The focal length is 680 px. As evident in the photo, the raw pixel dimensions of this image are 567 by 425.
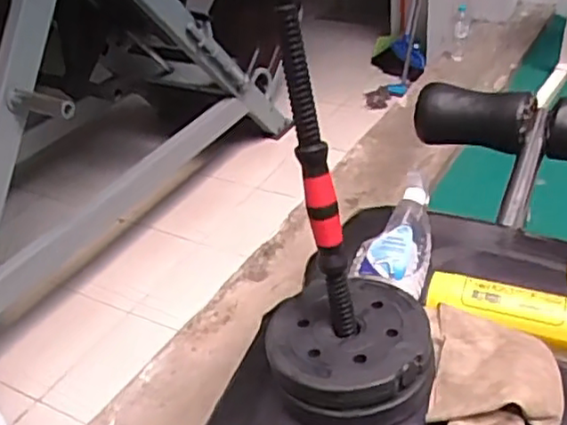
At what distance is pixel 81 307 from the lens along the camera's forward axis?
2.11m

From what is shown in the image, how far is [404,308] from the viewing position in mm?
722

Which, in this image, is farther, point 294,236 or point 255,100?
point 255,100

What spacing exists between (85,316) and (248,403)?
142.5 centimetres

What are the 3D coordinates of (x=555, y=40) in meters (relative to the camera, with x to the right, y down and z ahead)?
(1.006, -0.636, 2.488)

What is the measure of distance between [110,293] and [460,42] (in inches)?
60.23

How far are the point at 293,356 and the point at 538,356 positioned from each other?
0.813 ft

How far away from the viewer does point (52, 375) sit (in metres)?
1.93

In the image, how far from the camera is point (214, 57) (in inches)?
92.69

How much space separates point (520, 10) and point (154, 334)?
1.75m

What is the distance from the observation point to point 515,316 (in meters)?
0.77

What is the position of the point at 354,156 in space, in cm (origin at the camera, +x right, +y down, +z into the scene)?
(22.3, -17.4, 211.3)

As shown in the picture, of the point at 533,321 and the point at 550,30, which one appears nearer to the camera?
the point at 533,321

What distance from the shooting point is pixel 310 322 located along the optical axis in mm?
733

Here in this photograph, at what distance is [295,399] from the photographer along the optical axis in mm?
677

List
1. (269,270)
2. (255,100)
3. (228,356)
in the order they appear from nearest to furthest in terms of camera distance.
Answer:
(228,356)
(269,270)
(255,100)

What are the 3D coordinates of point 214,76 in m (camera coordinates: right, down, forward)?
(-0.249, -0.493, 2.467)

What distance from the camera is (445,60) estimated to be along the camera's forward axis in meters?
2.56

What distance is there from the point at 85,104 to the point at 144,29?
32.8 centimetres

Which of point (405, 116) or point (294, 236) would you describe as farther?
point (405, 116)

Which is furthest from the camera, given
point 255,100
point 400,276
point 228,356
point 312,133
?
point 255,100

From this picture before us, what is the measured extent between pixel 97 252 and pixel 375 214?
55.63 inches

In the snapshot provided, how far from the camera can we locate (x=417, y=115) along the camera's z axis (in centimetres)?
132.3
